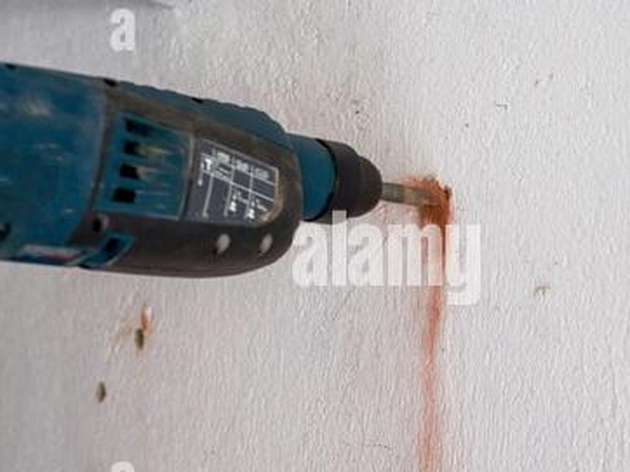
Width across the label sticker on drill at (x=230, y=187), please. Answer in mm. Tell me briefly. roughly 41 millimeters
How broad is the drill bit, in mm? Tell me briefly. Maybe 10 millimeters.
